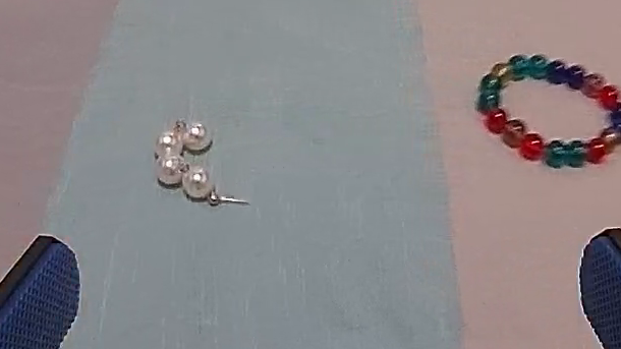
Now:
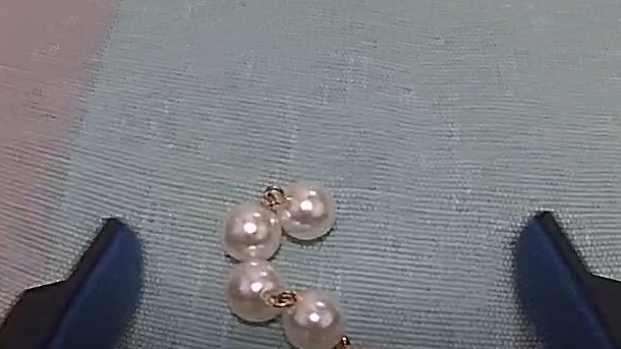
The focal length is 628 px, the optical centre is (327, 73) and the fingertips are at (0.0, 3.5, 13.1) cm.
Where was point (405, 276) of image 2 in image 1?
[247, 164]
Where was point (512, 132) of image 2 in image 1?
[314, 98]
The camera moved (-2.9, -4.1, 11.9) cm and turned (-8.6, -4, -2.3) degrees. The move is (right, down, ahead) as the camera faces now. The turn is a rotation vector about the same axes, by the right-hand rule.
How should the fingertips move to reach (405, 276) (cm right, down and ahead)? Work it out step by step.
Same point in image 1: (247, 164)
Lens distortion: small
With the camera's turn undone = (247, 164) rotated by (8.6, 4, 2.3) degrees = (290, 66)
Parallax in y = 66 - 276 = -210 px
Pixels from centre = 66 - 73 = -7 px
Depth = (focal length * move down - pixels from centre * move ahead) / parallax = (628 * (-4.1) - (-7) * 11.9) / (-210) = (-2574.8 - (-83.3)) / (-210) = -2491.5 / (-210) = 11.9 cm
Right of the camera ≈ 1.6 cm
Down from the camera ≈ 4.0 cm
From the fingertips = (right, down, depth) - fingertips = (1.6, 4.0, 11.9) - (0.0, 3.5, 13.1) = (1.6, 0.5, -1.2) cm
Between the fingers? yes
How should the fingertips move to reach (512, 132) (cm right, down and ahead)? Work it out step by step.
Same point in image 1: (314, 98)
Lens distortion: small
With the camera's turn undone = (314, 98) rotated by (8.6, 4, 2.3) degrees = (359, 4)
Parallax in x = 359 - 512 = -153 px
Pixels from centre = 359 - 327 = 32 px
Depth = (focal length * move right - pixels from centre * move ahead) / parallax = (628 * (-2.9) - 32 * 11.9) / (-153) = (-1821.2 - 380.8) / (-153) = -2202 / (-153) = 14.4 cm
Right of the camera ≈ 4.4 cm
Down from the camera ≈ 1.4 cm
From the fingertips = (right, down, depth) - fingertips = (4.4, 1.4, 14.4) - (0.0, 3.5, 13.1) = (4.4, -2.1, 1.3) cm
Between the fingers? no
